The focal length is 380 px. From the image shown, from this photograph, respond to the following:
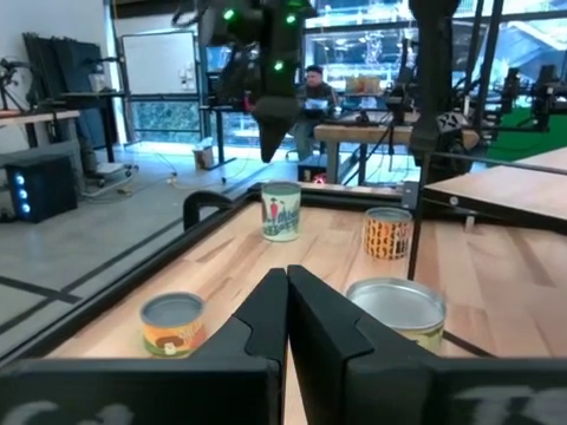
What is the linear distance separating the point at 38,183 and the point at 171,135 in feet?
6.908

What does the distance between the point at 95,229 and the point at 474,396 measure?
3024mm

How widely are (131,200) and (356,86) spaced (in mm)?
2128

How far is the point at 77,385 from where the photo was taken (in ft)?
0.111

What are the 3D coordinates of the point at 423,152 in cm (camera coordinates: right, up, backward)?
(22.7, 9.8, -64.9)

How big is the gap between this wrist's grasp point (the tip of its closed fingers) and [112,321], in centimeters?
35.8

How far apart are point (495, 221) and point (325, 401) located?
0.738m

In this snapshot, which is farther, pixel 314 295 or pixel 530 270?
pixel 530 270

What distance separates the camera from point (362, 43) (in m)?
3.620

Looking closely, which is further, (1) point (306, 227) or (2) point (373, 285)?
(1) point (306, 227)

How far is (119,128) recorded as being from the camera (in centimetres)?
470.9

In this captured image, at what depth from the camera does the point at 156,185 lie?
12.530 feet

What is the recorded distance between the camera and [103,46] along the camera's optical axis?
4.330 meters

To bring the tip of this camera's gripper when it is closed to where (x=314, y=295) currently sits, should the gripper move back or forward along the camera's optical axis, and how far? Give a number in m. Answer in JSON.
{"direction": "back", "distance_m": 0.024}

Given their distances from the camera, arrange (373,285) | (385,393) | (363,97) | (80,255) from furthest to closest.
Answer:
(363,97), (80,255), (373,285), (385,393)

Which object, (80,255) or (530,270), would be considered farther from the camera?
(80,255)

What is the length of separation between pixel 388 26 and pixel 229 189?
204.7cm

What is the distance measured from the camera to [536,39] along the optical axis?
3566mm

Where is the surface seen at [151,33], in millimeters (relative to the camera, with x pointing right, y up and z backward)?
(-1558, 2112, -4389)

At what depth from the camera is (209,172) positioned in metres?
4.128

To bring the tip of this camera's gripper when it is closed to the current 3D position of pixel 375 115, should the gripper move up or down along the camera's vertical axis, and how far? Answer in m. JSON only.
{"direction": "up", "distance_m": 0.546}

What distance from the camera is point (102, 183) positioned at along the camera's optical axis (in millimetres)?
3659

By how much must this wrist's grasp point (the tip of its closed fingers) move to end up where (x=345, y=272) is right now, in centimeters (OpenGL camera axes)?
(8.1, -6.0, -41.3)

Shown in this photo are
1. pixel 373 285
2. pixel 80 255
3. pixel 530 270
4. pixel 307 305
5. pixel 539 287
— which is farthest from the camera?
pixel 80 255

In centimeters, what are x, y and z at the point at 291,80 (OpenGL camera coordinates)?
(0.9, 17.4, -50.9)

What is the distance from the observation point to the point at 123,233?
263.9 centimetres

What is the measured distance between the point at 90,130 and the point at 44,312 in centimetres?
284.6
